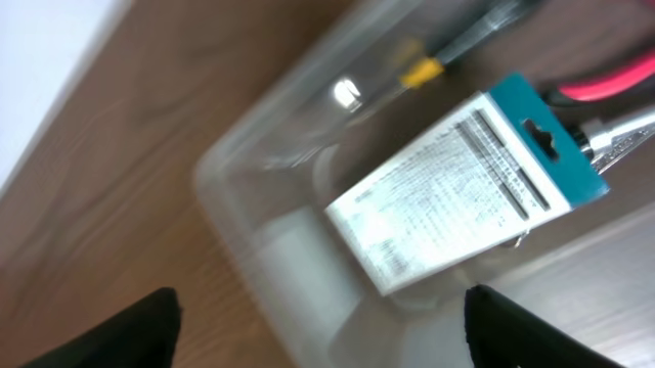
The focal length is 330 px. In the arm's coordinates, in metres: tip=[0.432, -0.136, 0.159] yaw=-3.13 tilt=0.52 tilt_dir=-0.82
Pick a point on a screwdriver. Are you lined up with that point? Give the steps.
Screwdriver: pixel (451, 54)
Going straight down, the gripper lands at: (400, 221)
Offset right in the picture ~ 0.027 m
Offset up in the picture ~ 0.112 m
Picture right, in the arm's axes = (cos(yaw), sin(yaw)) = (cos(-3.13), sin(-3.13)) = (-1.000, -0.012)
Picture up, in the arm's axes = (-sin(yaw), cos(yaw)) = (0.012, -1.000)
Move = offset right * picture right + offset up * picture up = 0.027 * (-1.000, -0.012) + 0.112 * (0.012, -1.000) = (-0.026, -0.112) m
Target = tip + move = (0.432, -0.136) + (-0.026, -0.112) = (0.406, -0.248) m
Length of the move = sqrt((-0.026)**2 + (-0.112)**2) = 0.115 m
Lined up (within 0.02 m)? 0.115 >= 0.02, so no
